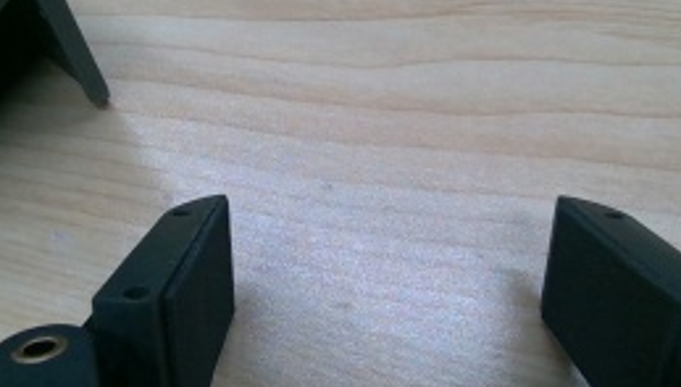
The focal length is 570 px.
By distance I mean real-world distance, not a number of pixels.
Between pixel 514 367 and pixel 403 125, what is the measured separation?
5.6 centimetres

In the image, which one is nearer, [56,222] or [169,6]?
[56,222]

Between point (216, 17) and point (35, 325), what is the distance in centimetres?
8.3

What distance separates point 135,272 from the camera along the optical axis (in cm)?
6.7

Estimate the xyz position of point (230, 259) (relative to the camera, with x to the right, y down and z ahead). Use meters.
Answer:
(-0.018, 0.011, 0.091)

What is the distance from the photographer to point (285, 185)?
0.391 ft

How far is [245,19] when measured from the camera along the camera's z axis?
0.144 meters

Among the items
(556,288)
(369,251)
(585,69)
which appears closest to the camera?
(556,288)

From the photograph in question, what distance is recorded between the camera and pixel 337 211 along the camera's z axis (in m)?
0.116

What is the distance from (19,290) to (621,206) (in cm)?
11.9

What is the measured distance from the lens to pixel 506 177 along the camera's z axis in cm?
12.0

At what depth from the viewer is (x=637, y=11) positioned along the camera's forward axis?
14.6 centimetres

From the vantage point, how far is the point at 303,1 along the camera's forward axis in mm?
148

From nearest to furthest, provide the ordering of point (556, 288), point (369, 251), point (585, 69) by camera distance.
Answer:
point (556, 288), point (369, 251), point (585, 69)

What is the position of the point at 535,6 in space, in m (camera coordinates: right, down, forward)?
(0.049, -0.047, 0.146)

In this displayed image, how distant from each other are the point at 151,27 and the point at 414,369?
0.339ft

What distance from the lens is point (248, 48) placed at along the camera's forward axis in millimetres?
139

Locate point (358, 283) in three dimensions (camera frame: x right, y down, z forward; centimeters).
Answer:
(0.3, 1.7, 10.8)

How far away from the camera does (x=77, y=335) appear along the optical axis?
0.060m

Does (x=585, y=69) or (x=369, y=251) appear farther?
(x=585, y=69)

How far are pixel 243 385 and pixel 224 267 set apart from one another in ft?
0.081

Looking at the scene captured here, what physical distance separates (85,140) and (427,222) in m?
0.076

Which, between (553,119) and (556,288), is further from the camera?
(553,119)
